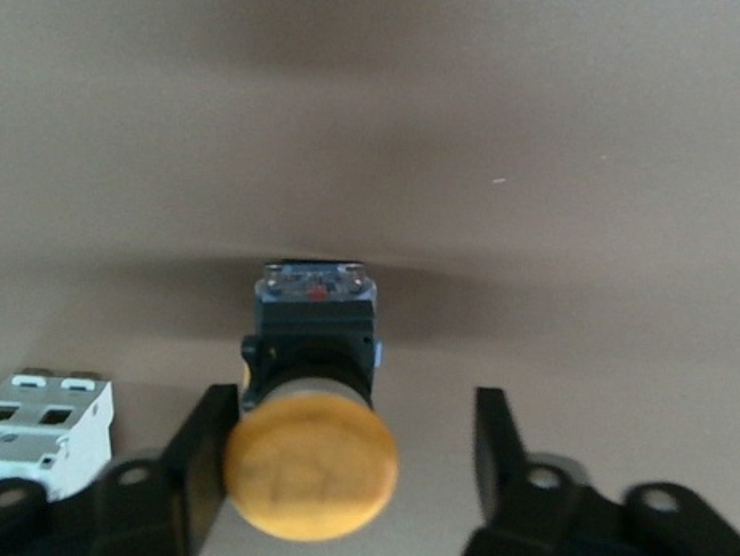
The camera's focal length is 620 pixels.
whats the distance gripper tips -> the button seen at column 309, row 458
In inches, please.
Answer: 1.5 in
